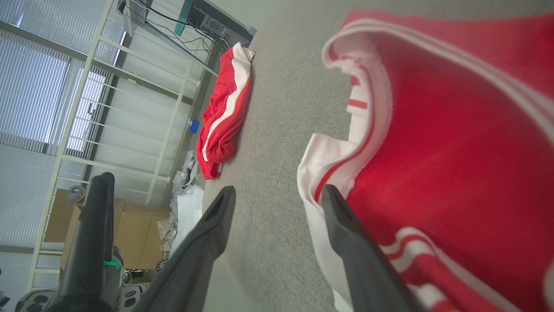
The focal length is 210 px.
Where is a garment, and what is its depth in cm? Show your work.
Position in the image: (220, 108)
Edges: (206, 179), (241, 46)
Size in pixels = √((241 - 206)² + (179 - 46)²) = 138 px
True size ≈ 24.6 cm
Depth = focal length · true size / size in pixels = 210 · 24.6 / 138 = 37.4 cm
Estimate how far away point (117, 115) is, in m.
2.310
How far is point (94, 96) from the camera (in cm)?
217.1
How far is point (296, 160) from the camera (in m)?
0.195
